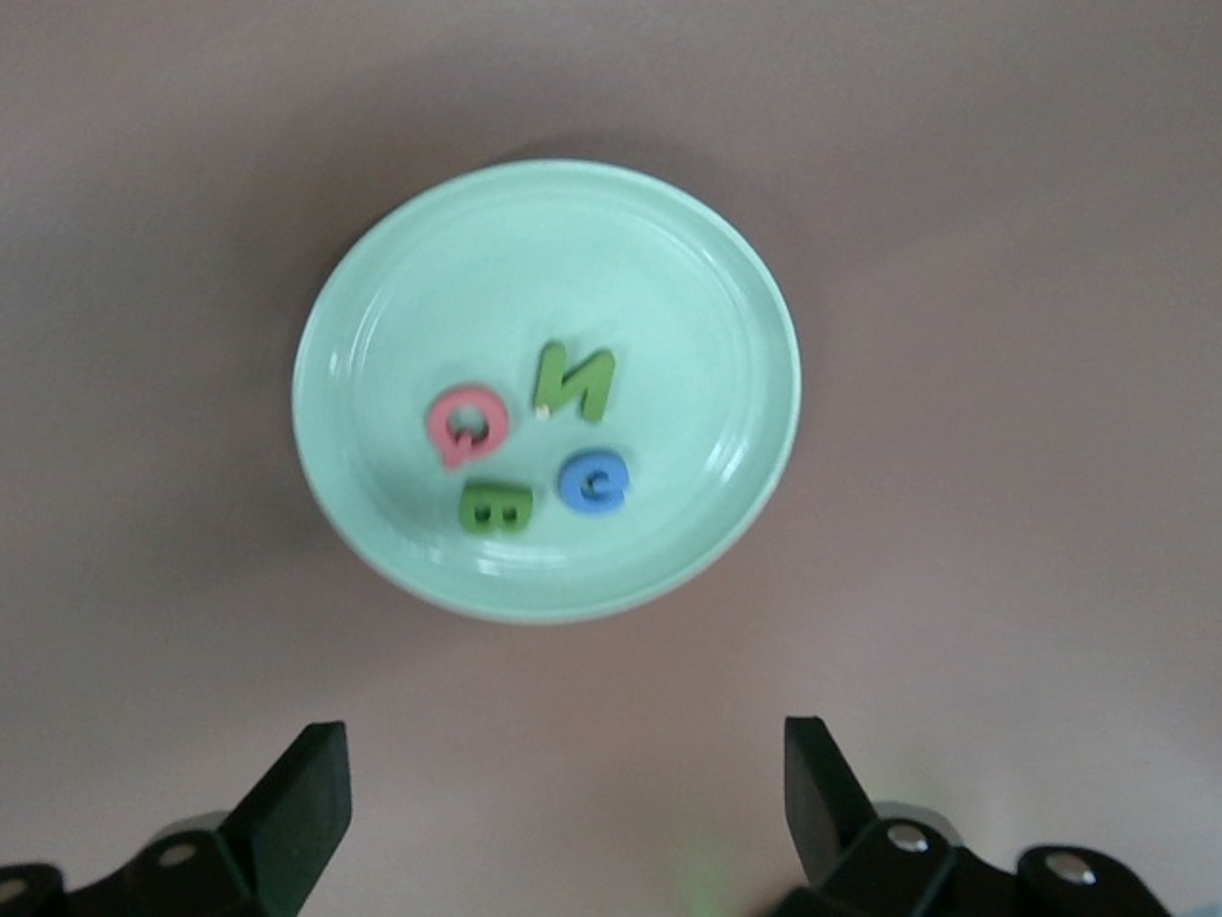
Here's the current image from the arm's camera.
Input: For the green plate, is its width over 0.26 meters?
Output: no
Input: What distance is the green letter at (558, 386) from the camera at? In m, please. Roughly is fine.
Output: 0.30
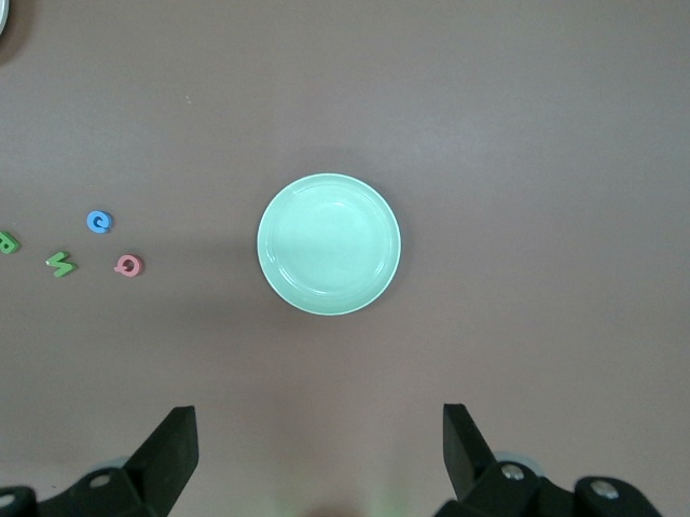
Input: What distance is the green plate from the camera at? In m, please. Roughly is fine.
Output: 0.59
